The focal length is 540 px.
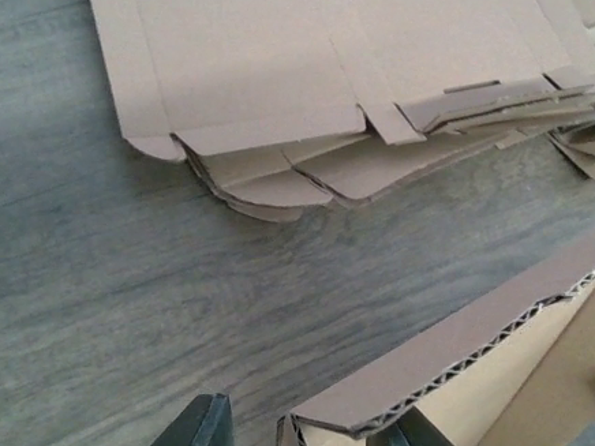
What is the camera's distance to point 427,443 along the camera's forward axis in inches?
2.83

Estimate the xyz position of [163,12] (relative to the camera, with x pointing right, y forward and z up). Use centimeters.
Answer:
(-9.4, 37.4, 14.7)

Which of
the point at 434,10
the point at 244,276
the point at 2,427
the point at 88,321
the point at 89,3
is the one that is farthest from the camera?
the point at 434,10

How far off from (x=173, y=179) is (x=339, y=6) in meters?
0.189

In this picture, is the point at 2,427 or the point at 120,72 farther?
the point at 120,72

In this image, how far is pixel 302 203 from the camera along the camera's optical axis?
33.0cm

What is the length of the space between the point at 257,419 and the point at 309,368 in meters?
0.043

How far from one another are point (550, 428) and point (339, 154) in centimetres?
22.4

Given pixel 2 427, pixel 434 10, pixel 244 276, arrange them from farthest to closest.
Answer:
pixel 434 10
pixel 244 276
pixel 2 427

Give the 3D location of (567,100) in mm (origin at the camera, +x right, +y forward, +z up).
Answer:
(188, 371, 85)

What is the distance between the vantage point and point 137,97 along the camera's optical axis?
33.9 cm

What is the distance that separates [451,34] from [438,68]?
3.8 cm

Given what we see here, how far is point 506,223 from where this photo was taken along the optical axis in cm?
41.5

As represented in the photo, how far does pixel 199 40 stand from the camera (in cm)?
37.2

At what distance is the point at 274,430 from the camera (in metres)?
0.303

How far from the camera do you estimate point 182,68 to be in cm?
35.8

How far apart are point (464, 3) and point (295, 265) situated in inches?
10.42

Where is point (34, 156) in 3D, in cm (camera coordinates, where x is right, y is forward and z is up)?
(-16.4, 33.2, 4.2)

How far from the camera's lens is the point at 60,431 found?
0.896 feet

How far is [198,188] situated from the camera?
0.354 m

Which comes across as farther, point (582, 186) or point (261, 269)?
point (582, 186)

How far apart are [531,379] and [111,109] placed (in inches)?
11.80

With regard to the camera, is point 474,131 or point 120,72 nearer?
point 120,72
